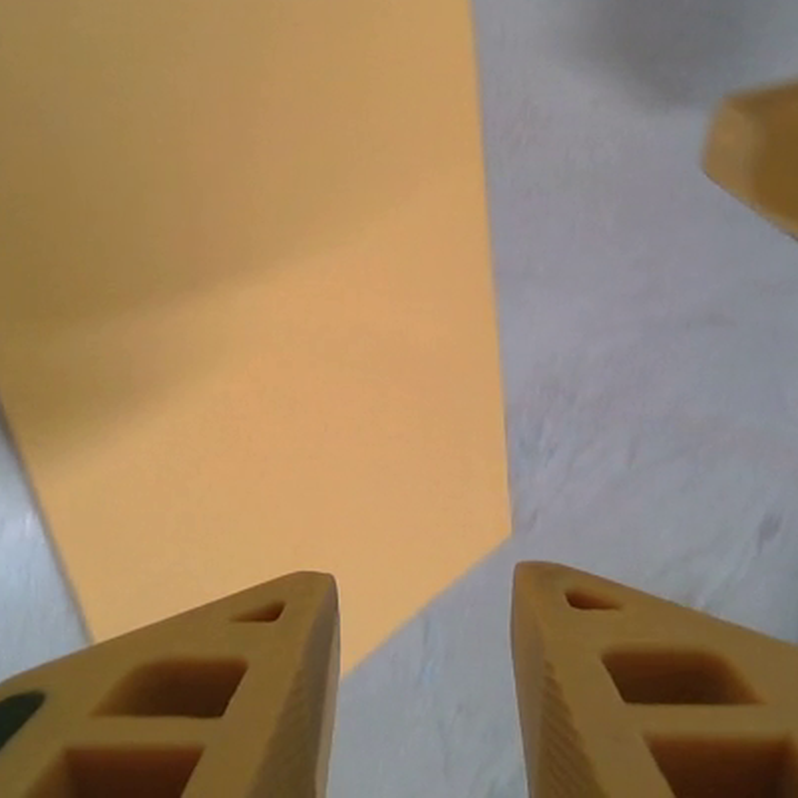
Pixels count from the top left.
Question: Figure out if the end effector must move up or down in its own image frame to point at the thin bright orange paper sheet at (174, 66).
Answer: Up.

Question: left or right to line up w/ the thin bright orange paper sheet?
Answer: Left.

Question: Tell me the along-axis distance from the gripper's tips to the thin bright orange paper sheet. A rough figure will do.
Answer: 45 mm.

